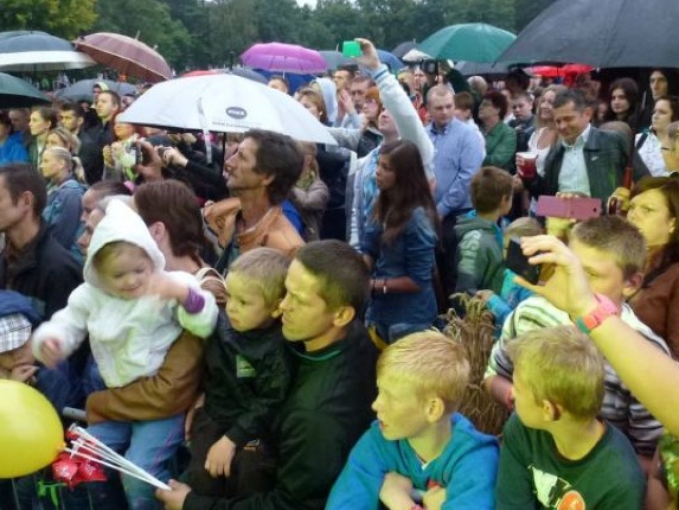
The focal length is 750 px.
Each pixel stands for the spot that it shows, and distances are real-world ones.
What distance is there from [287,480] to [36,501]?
1.49m

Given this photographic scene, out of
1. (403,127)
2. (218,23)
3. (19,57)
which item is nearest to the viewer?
(403,127)

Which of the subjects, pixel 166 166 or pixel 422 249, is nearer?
pixel 422 249

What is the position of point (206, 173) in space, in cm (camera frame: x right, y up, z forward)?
(-95, 58, 534)

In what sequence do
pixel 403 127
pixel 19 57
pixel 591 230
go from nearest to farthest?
pixel 591 230 < pixel 403 127 < pixel 19 57

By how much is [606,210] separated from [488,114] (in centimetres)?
390

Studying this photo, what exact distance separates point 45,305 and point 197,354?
3.31 ft

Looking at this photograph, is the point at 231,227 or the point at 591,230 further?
the point at 231,227

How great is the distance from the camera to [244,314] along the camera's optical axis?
2553 mm

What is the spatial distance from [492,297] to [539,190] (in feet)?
7.44

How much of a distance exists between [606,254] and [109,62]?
658 centimetres

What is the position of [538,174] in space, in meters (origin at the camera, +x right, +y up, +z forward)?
(1.47, 0.59, 5.49)

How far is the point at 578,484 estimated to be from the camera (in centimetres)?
190

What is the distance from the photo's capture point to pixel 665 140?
5.08 m

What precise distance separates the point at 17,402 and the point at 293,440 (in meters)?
1.06

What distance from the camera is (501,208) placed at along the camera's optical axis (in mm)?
4434

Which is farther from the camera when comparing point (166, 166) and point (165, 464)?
point (166, 166)

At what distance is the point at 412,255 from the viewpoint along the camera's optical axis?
430 cm

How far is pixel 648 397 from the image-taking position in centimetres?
158

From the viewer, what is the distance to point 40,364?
10.4 ft

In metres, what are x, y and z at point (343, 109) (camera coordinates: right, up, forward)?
(0.04, 1.64, 8.44)

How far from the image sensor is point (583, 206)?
240 cm

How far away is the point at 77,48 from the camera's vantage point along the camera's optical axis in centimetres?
796
